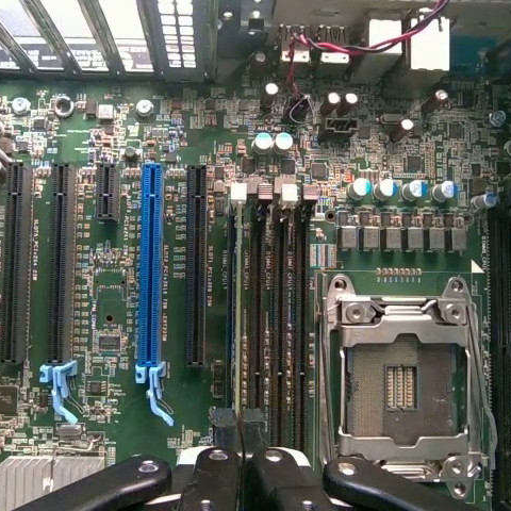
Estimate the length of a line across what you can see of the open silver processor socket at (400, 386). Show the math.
Physical size ≈ 7.6 cm
Opposite edges: (325, 385), (486, 388)
Size in pixels = √((486 − 325)² + (388 − 385)²) = 161 px
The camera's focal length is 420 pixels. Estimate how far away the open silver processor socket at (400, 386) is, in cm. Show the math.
Distance = focal length × physical size ÷ size in pixels = 420 × 7.6 ÷ 161 = 19.8 cm
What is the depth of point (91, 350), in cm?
19.4
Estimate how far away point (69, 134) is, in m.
0.199
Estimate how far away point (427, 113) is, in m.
0.203
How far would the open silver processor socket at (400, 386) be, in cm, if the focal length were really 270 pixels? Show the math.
Distance = focal length × physical size ÷ size in pixels = 270 × 7.6 ÷ 161 = 12.7 cm
